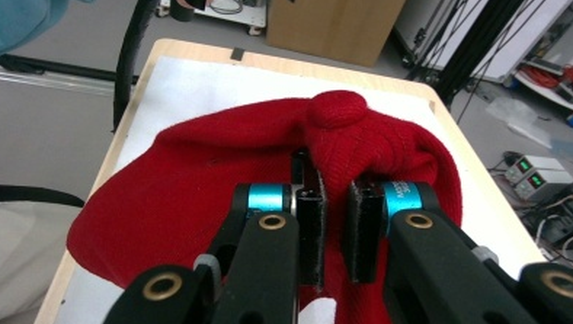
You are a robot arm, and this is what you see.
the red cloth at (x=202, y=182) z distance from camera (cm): 12.5
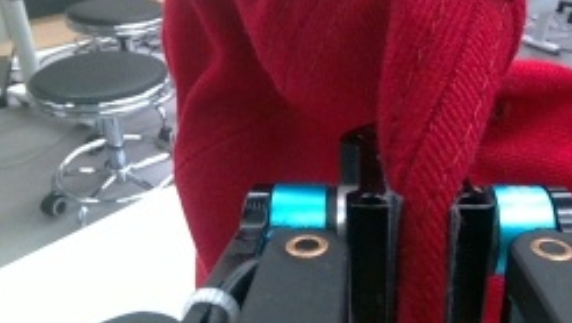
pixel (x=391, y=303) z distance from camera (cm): 8.7
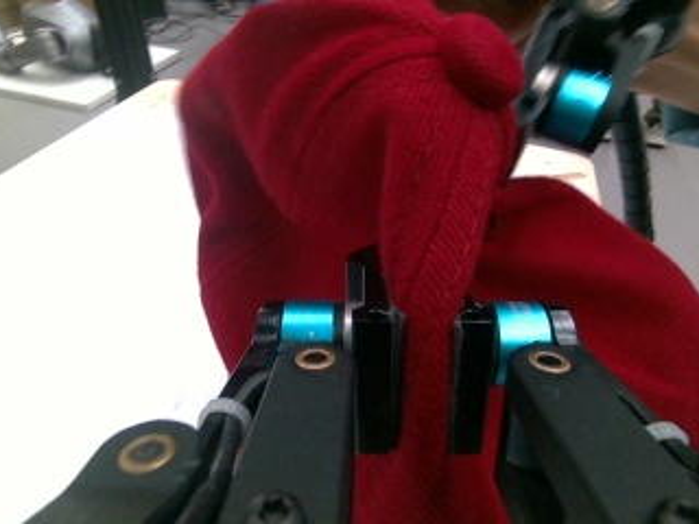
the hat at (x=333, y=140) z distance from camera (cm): 9.7
